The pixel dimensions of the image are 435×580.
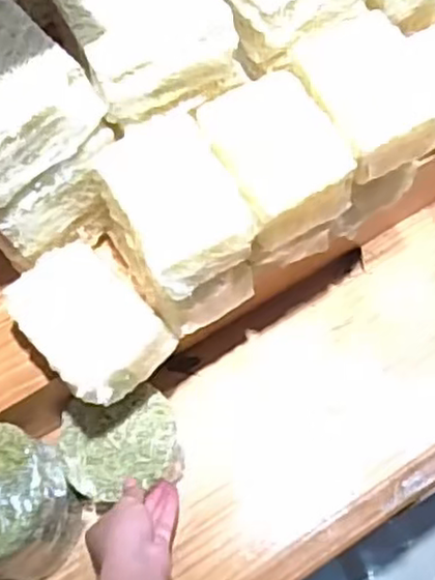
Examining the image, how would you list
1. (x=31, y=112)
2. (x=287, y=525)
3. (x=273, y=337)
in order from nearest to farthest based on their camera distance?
(x=31, y=112)
(x=287, y=525)
(x=273, y=337)

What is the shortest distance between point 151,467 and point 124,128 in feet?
1.038

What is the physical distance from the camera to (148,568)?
1.778 ft

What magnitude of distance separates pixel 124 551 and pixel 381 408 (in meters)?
0.322

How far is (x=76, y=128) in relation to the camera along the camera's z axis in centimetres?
53.1

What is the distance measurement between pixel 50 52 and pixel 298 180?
205 millimetres

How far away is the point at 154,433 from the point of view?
0.684 m

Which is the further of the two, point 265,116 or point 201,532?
point 201,532

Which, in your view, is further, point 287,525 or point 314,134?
point 287,525

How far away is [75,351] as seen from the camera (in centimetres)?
57.2

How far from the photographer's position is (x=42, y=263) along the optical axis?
1.986 feet

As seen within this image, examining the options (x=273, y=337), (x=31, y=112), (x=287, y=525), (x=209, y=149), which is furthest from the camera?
(x=273, y=337)

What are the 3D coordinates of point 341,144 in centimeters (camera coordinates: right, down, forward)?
(9.6, -11.3, 53.2)

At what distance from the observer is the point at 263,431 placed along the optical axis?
2.467 ft

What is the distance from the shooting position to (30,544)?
595mm

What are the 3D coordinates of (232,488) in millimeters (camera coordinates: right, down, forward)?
(16, 202, 731)

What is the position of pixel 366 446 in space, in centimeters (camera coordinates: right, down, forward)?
(15.4, 16.2, 73.2)

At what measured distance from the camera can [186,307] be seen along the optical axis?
22.86 inches

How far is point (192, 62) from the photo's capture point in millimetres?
520

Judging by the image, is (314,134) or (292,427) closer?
(314,134)

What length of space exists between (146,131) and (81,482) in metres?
0.341

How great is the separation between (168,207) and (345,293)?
1.045 ft

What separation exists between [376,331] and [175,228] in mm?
326
